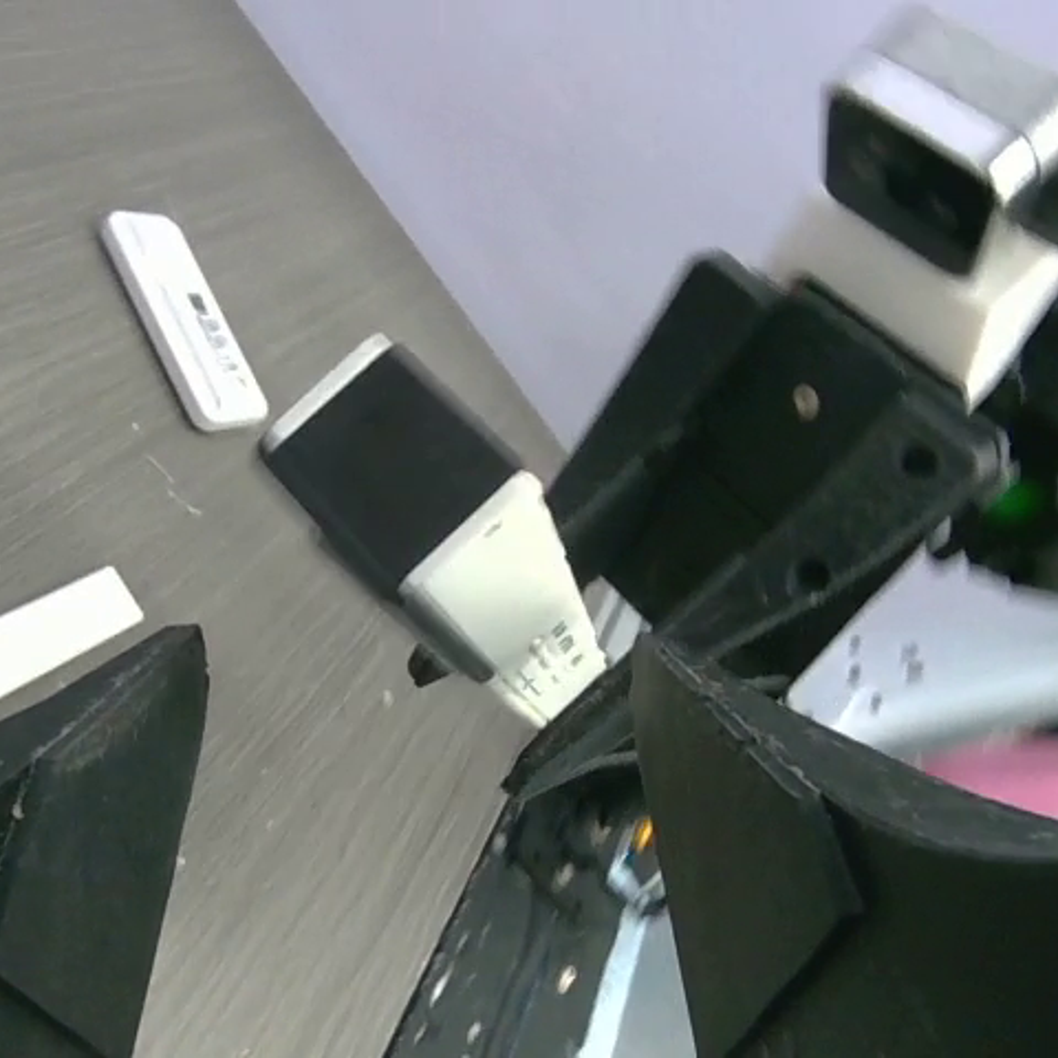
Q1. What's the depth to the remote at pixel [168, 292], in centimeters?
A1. 51.0

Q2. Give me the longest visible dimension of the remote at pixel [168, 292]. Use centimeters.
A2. 13.2

